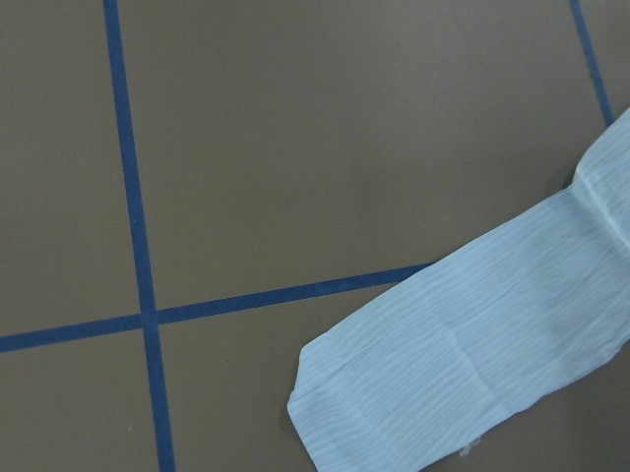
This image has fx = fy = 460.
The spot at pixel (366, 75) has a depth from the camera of 14 inches.
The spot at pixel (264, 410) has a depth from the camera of 12 inches.
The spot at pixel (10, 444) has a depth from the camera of 11 inches.
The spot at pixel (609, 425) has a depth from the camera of 14 inches.
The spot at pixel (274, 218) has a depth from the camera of 13 inches.
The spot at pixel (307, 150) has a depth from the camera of 14 inches.
